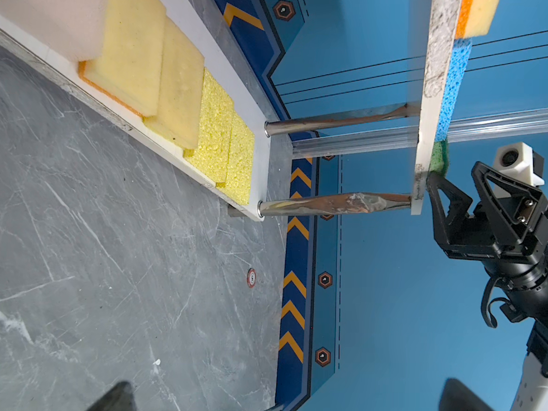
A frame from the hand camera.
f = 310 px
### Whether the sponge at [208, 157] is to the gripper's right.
No

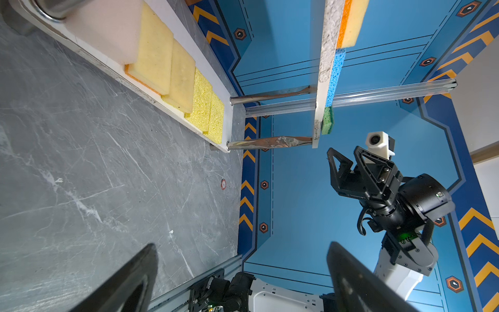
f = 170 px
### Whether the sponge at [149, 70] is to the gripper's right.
No

